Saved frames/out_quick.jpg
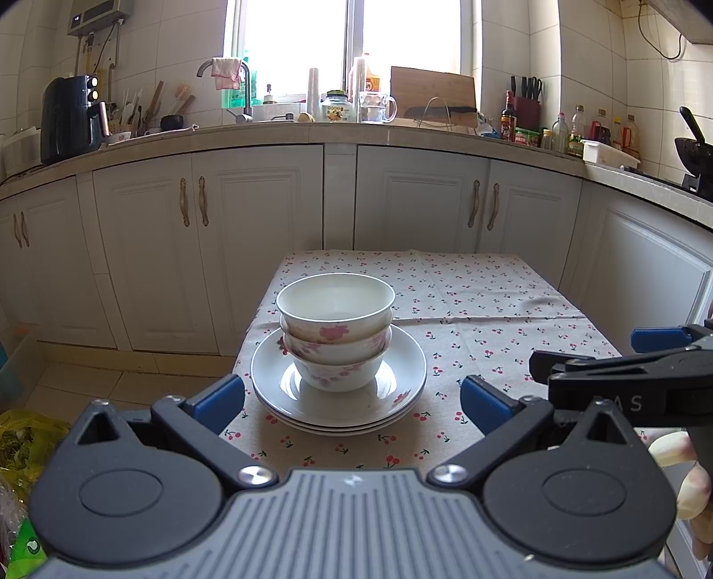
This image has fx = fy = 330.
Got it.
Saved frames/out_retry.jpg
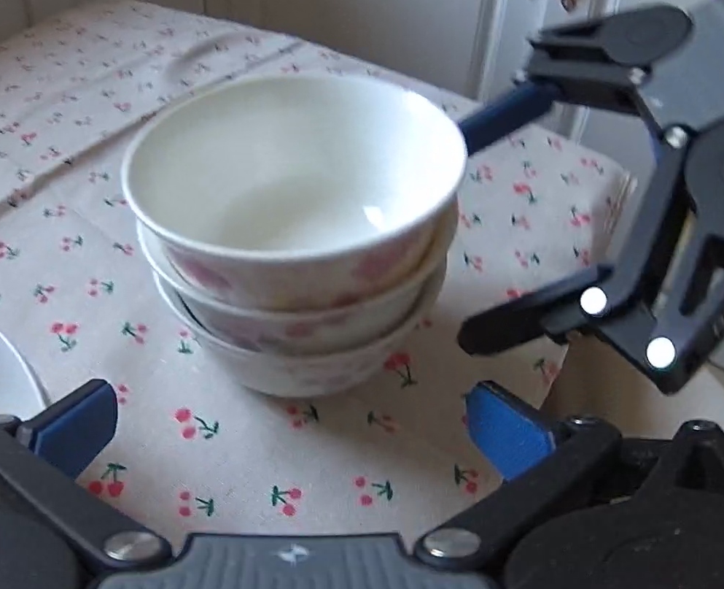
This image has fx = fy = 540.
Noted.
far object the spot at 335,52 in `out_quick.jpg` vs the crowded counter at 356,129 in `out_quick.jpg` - the spot at 335,52 in `out_quick.jpg`
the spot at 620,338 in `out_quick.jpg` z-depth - 0.749 m
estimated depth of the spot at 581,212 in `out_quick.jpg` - 0.910 m
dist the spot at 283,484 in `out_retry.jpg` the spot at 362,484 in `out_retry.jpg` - 0.029 m
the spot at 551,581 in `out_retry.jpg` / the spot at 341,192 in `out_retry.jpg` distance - 0.187 m
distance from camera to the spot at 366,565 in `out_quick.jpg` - 0.035 m
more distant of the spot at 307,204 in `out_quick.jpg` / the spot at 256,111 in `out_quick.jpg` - the spot at 256,111 in `out_quick.jpg`
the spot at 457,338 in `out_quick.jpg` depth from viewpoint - 0.457 m
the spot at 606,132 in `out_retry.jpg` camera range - 0.702 m
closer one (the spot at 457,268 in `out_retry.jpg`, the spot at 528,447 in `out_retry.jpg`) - the spot at 528,447 in `out_retry.jpg`
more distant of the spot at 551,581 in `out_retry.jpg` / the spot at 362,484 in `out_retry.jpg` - the spot at 362,484 in `out_retry.jpg`
